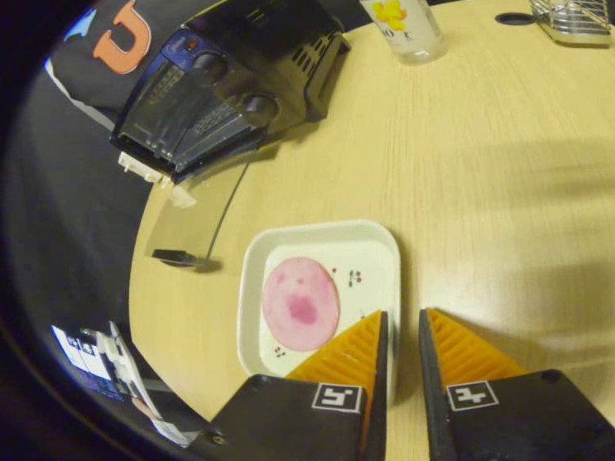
the spot at column 461, row 233 range from camera - 133 mm.
depth to the spot at column 238, row 107 - 233 mm.
the spot at column 416, row 208 depth estimate - 158 mm.
closest between the spot at column 546, row 223 and the spot at column 243, row 287 - The spot at column 546, row 223.
the spot at column 307, row 332 depth - 174 mm.
camera-to-spot at column 420, row 156 distance - 170 mm.
est. distance the spot at column 420, row 156 to the spot at column 243, row 287 - 181 mm.
est. distance the spot at column 461, row 233 to the spot at column 546, row 223 - 51 mm.
